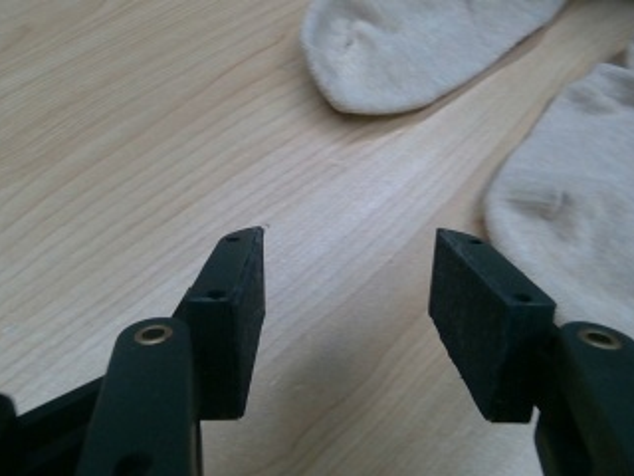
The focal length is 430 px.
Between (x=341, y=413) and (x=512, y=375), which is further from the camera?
(x=341, y=413)

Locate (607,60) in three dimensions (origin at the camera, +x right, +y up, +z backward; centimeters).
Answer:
(13.4, 8.2, -20.1)

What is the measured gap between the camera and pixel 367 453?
0.390 feet

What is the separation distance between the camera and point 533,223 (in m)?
0.156

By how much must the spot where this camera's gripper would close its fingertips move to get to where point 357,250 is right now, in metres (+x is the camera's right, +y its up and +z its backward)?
(0.007, 0.003, -0.037)

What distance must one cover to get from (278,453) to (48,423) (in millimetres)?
72

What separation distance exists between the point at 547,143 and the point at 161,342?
166 millimetres

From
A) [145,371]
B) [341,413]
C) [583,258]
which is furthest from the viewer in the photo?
[583,258]

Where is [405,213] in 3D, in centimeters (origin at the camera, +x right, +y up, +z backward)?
(3.2, 0.9, -15.8)

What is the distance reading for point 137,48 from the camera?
0.674 feet

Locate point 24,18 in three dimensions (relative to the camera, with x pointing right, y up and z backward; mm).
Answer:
(-151, 113, -218)

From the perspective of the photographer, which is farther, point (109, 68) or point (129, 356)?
point (109, 68)

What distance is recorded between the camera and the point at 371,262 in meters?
0.148

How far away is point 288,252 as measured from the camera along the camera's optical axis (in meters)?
0.150

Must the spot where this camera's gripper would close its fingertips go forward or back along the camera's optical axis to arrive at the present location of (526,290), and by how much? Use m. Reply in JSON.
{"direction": "back", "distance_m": 0.039}

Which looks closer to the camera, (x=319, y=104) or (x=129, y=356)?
(x=129, y=356)

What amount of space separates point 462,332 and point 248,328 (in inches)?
1.71

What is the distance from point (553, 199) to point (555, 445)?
0.115 metres

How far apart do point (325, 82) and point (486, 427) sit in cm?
14.5

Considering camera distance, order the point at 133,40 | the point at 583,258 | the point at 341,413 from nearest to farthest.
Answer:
the point at 341,413 → the point at 583,258 → the point at 133,40

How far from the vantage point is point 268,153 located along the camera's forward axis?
0.172 meters

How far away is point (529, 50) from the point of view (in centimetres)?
20.4

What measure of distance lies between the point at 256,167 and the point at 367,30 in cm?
9.9

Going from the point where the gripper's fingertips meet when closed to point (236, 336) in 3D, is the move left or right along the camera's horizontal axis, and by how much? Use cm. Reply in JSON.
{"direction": "left", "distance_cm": 2.1}

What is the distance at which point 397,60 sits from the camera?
201 mm

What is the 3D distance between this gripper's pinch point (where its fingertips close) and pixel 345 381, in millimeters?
38

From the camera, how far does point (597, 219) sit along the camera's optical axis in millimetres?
147
